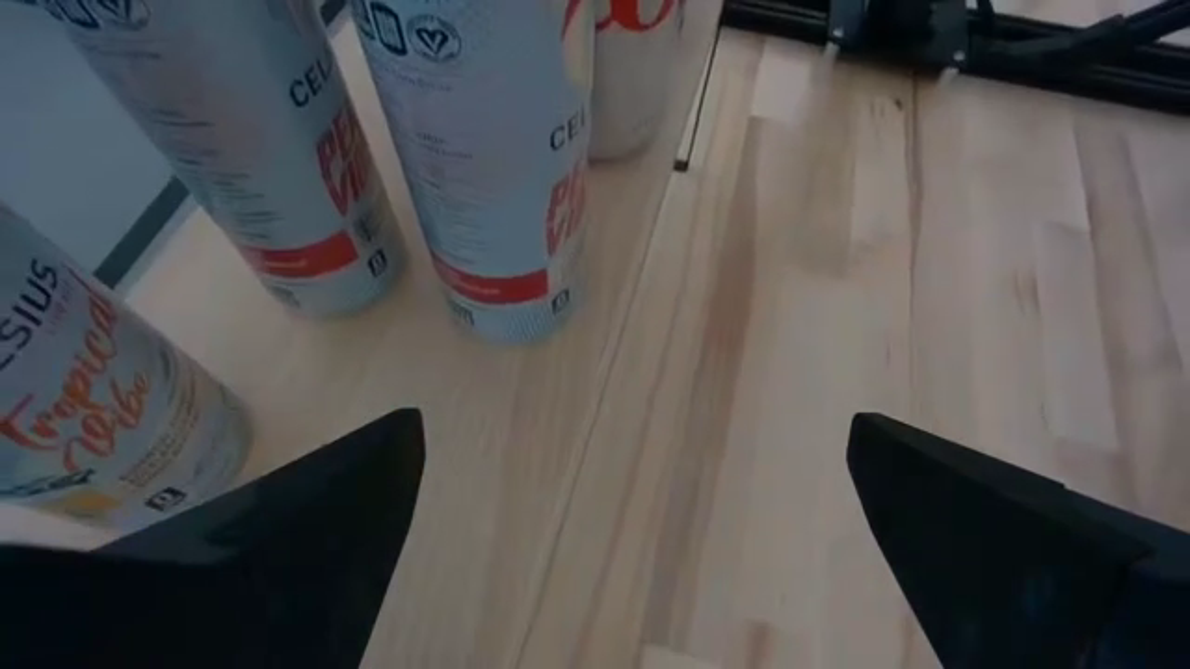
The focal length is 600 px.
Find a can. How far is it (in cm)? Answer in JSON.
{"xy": [216, 67], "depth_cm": 14.2}
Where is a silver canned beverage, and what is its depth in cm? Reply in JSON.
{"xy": [125, 437], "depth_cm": 15.5}
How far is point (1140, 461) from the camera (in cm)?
37.8
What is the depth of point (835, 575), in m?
0.339
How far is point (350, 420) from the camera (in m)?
0.218
